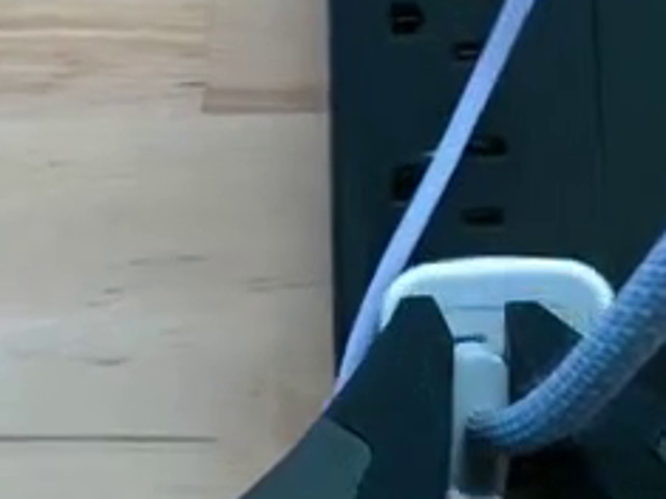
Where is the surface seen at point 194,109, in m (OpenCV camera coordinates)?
(-0.030, -0.031, 0.206)

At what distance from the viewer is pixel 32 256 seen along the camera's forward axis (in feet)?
0.676

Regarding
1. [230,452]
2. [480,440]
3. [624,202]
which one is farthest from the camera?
[230,452]

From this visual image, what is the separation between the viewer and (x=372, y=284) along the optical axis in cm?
16.3

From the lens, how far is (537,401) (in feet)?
0.251

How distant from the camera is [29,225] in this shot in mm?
207

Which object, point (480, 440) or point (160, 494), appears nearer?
point (480, 440)

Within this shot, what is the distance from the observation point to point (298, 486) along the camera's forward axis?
6.5cm

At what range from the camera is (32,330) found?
0.205 meters

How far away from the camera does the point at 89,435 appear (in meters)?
0.202

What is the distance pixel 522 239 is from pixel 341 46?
0.048 meters

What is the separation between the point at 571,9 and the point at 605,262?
0.151 ft

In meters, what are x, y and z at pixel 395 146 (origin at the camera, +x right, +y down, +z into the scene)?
(0.011, -0.019, 0.164)

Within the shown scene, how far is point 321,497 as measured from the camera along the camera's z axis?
2.49 inches

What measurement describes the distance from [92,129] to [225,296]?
0.048 metres

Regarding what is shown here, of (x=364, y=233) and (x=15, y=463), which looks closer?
(x=364, y=233)

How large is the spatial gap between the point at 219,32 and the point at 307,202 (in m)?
0.044

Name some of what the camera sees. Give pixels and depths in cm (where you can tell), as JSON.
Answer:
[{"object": "black power strip", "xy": [619, 15], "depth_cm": 16.2}, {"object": "white plug", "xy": [477, 293]}]
